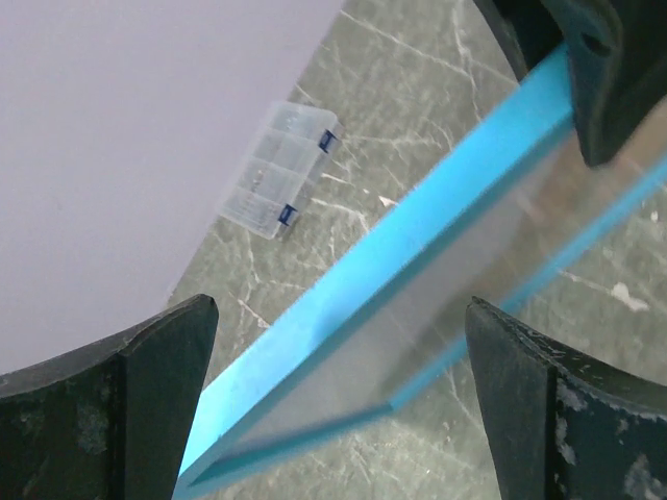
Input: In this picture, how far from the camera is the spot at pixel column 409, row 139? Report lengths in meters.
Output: 0.601 meters
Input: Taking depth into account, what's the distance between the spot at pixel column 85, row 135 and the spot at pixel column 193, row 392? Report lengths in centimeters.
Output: 56.0 centimeters
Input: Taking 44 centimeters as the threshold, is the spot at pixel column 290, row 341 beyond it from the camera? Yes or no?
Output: no
